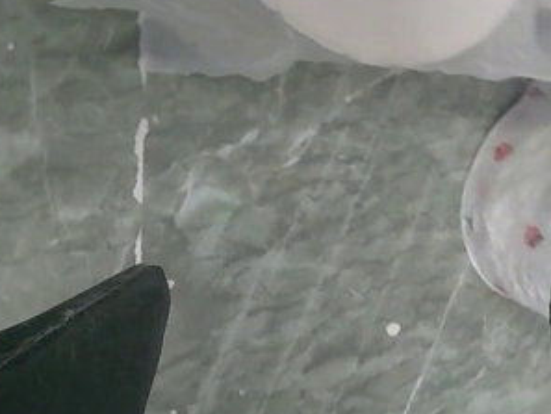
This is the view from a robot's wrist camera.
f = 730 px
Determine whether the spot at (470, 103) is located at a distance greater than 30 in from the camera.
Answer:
no
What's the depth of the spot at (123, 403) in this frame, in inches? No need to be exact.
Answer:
5 in
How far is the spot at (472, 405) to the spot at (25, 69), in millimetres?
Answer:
262 mm
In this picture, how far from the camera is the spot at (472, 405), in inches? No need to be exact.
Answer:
14 in
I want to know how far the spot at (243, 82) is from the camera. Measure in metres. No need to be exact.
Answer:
0.28 m
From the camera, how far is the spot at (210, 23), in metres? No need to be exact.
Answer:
0.22 m
